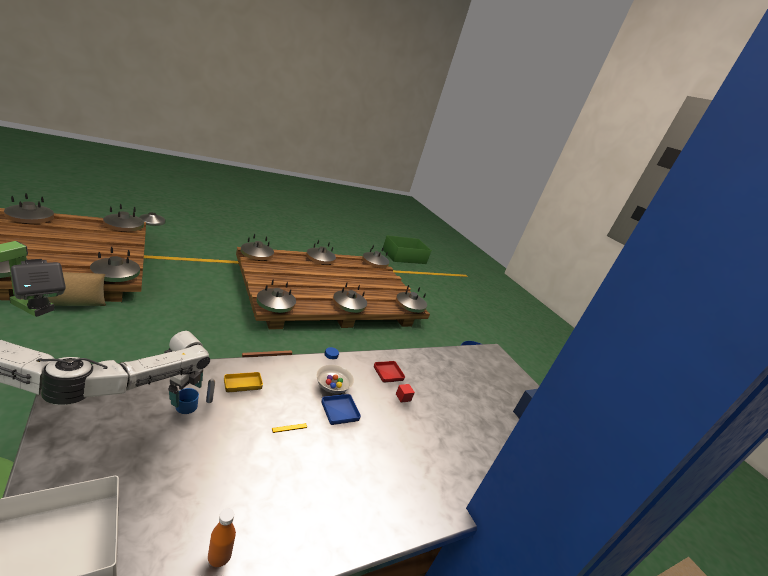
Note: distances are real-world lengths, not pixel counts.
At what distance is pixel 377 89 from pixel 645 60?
4.635m

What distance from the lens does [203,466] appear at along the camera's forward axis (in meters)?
1.275

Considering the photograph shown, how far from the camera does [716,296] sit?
0.806 m

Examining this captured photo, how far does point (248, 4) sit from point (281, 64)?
3.044ft

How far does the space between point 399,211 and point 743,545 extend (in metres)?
6.257

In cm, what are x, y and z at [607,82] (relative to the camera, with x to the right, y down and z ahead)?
(274.7, -252.6, 497.2)

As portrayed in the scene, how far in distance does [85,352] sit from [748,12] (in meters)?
6.257

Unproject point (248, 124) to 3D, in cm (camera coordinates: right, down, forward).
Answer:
(-241.1, -290.9, 719.7)

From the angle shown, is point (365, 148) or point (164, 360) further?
point (365, 148)

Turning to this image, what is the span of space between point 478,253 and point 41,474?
6.349 meters

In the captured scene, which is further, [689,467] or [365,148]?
[365,148]

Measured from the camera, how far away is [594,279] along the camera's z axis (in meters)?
5.041

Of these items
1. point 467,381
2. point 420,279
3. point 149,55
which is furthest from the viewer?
point 149,55

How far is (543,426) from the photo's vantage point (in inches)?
45.26

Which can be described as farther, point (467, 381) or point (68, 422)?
point (467, 381)

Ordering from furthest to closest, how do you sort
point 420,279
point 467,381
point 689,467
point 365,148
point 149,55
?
point 365,148, point 149,55, point 420,279, point 467,381, point 689,467

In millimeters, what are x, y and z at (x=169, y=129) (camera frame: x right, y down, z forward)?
(-3577, -2643, 6744)

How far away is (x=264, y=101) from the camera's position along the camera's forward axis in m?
7.110

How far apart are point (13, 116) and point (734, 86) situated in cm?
817.7

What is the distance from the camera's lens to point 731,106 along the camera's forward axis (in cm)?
79.4

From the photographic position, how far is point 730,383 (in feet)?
2.568

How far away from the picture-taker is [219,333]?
3168 mm

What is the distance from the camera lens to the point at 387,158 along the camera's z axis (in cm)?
865.6
